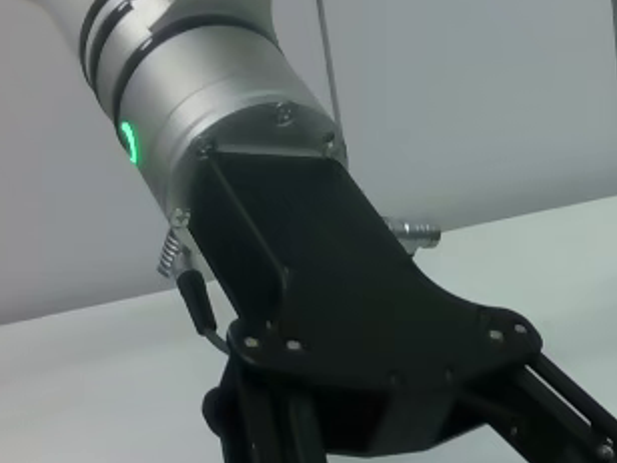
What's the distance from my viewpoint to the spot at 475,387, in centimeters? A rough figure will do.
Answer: It's about 32 cm away.
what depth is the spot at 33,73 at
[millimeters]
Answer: I'd estimate 748 mm.
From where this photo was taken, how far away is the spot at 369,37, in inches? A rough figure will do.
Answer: About 31 in from the camera.
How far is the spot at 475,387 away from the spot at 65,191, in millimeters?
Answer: It comes to 497 mm.
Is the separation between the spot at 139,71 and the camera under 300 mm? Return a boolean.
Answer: false
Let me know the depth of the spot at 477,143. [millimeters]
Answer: About 820 mm.
